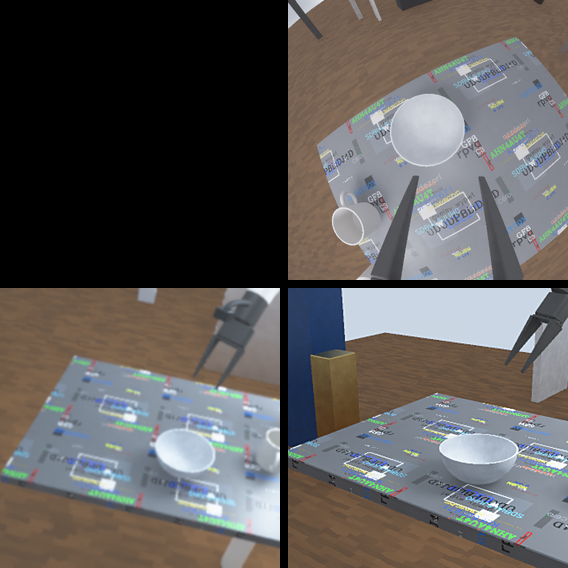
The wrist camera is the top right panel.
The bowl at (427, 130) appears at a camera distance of 388 mm.
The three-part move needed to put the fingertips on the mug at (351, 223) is 245 mm left, 221 mm down and 65 mm forward.
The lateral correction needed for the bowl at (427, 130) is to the left.
